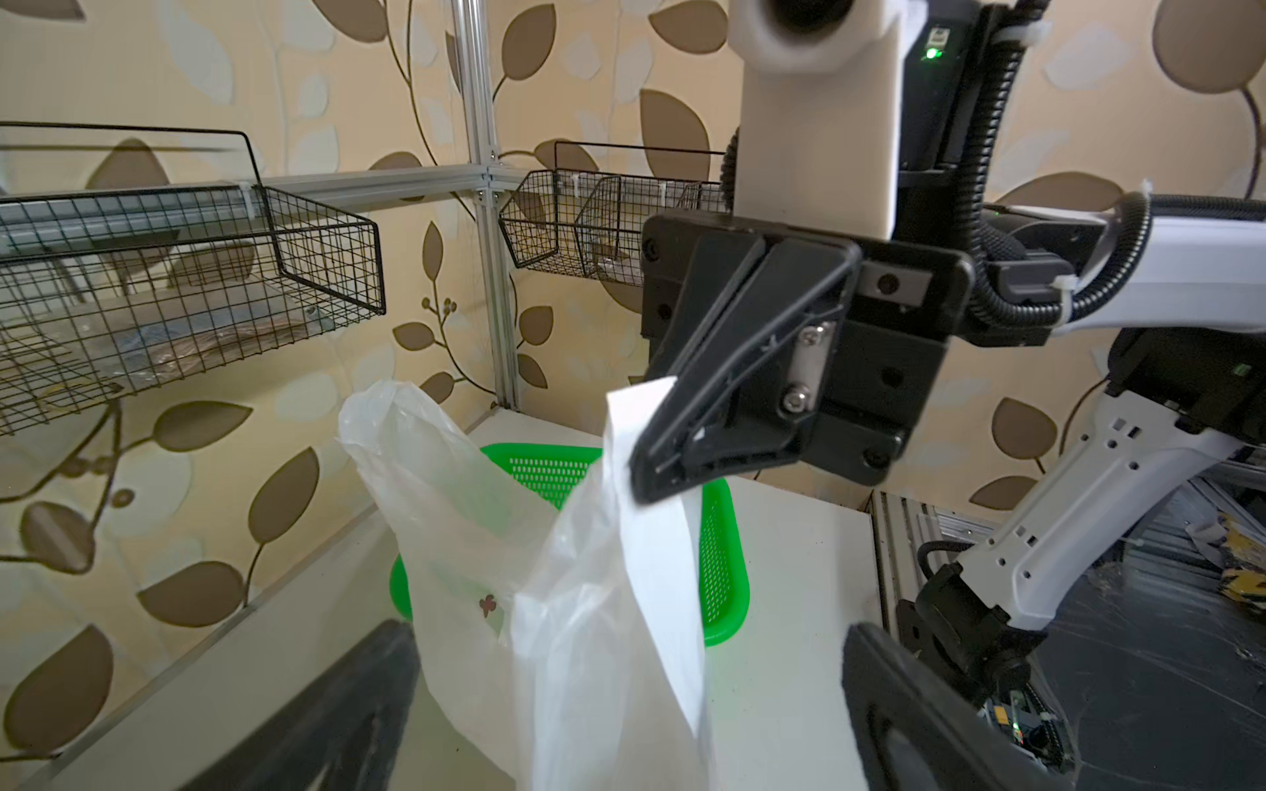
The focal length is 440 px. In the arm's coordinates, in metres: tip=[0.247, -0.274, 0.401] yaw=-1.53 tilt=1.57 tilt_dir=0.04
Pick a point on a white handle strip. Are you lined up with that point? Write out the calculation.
White handle strip: at (649, 548)
Spot straight below the gripper: below the image
Error right in the image ≈ 0.005 m
Error up in the image ≈ 0.018 m
Image right, in the arm's axes = (cos(yaw), sin(yaw)) = (cos(-1.53), sin(-1.53)) = (0.041, -0.999)
Image up, in the arm's axes = (-sin(yaw), cos(yaw)) = (0.999, 0.041)
Move = error right * image right + error up * image up = 0.005 * (0.041, -0.999) + 0.018 * (0.999, 0.041) = (0.018, -0.004) m
Target = tip + move = (0.247, -0.274) + (0.018, -0.004) = (0.265, -0.278) m
Length of the move = sqrt(0.018^2 + (-0.004)^2) = 0.018 m
Lined up (within 0.02 m)? 0.018 < 0.02, so yes
